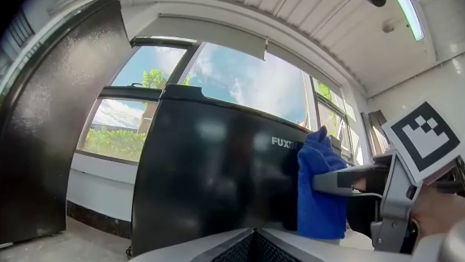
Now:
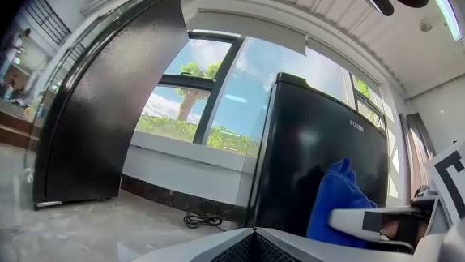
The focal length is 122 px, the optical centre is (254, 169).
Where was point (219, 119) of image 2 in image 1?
hidden
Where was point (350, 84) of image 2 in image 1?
[310, 88]
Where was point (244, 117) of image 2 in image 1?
hidden
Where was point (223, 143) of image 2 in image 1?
hidden
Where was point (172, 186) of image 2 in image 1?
[117, 214]
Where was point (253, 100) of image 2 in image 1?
hidden
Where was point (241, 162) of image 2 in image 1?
hidden
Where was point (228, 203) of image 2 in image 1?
hidden
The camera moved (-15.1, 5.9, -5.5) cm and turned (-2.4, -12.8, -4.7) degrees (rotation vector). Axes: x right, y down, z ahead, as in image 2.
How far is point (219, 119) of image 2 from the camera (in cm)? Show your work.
Match in image 1: hidden, so can't triangulate
Depth by eye ≈ 100.0 cm
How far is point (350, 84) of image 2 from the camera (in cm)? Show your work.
Match in image 1: (310, 88)
Lens distortion: too large to triangulate
Depth by eye ≈ 134.5 cm
